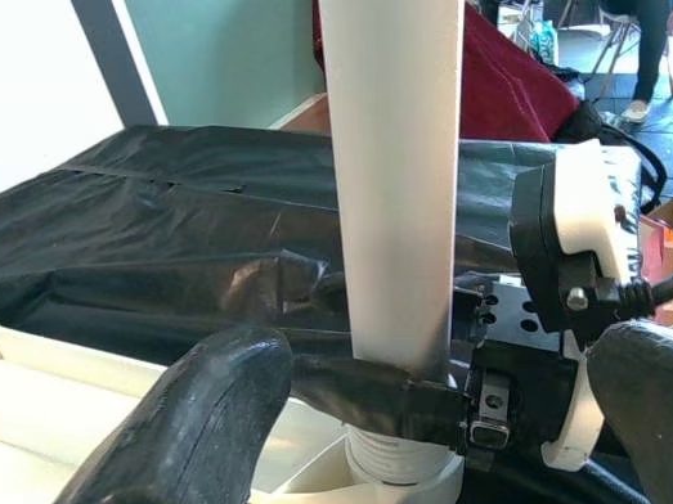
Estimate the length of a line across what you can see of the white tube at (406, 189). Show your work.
Actual size ≈ 4.3 cm
Edges: (337, 189), (454, 189)
Size in pixels = 454 - 337 = 117 px
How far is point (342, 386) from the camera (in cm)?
21.0
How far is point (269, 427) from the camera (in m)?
0.092
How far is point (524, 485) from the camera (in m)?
0.254
